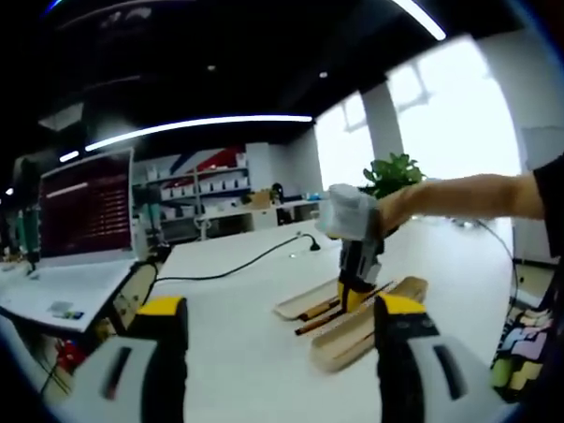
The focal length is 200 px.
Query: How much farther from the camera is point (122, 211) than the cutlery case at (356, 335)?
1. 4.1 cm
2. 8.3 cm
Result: 2
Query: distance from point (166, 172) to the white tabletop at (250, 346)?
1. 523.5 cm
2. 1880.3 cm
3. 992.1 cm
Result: 1
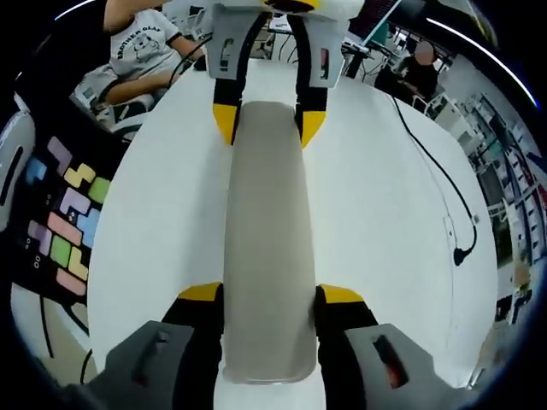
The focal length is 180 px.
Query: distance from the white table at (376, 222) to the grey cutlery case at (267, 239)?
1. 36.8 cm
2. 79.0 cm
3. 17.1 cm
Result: 3
